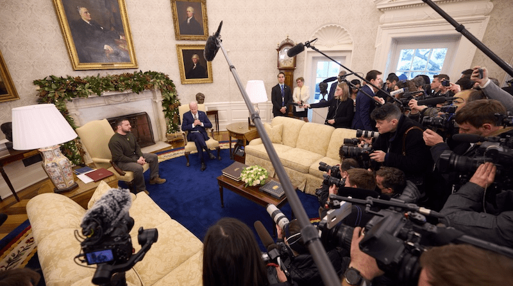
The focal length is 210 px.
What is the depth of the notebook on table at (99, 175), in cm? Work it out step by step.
Edges: (85, 174), (113, 173)
Physical size parallel to the image plane ≈ 37.7 cm
Apparent size = √((113 − 85)² + (174 − 173)²) = 28 px
Distance = focal length × physical size / apparent size = 210 × 37.7 / 28 = 282.8 cm
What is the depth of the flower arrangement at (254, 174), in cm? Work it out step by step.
Edges: (240, 175), (268, 175)
Physical size parallel to the image plane ≈ 38.9 cm
Apparent size = 268 − 240 = 28 px
Distance = focal length × physical size / apparent size = 210 × 38.9 / 28 = 291.8 cm
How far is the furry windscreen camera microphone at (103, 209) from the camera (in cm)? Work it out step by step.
Edges: (82, 234), (131, 193)
Physical size parallel to the image plane ≈ 23.4 cm
Apparent size = √((131 − 82)² + (234 − 193)²) = 64 px
Distance = focal length × physical size / apparent size = 210 × 23.4 / 64 = 76.8 cm
